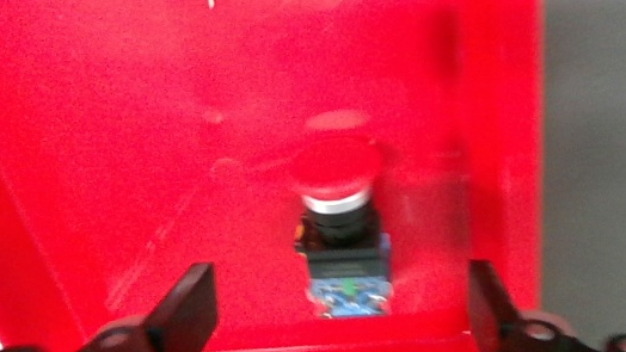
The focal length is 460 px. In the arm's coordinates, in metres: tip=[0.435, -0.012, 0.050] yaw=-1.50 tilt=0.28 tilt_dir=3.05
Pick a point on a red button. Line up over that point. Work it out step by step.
Red button: at (341, 173)
Where the gripper would land: (350, 247)
Error right in the picture: about -0.004 m
Error up in the picture: about 0.028 m
Picture right, in the arm's axes = (cos(yaw), sin(yaw)) = (cos(-1.50), sin(-1.50)) = (0.071, -0.997)
Picture up, in the arm's axes = (-sin(yaw), cos(yaw)) = (0.997, 0.071)
Move = error right * picture right + error up * picture up = -0.004 * (0.071, -0.997) + 0.028 * (0.997, 0.071) = (0.028, 0.006) m
New position = tip + move = (0.435, -0.012) + (0.028, 0.006) = (0.463, -0.006) m
Length of the move = sqrt(0.028^2 + 0.006^2) = 0.029 m
Lined up to begin with (within 0.02 m)? 0.029 >= 0.02, so no
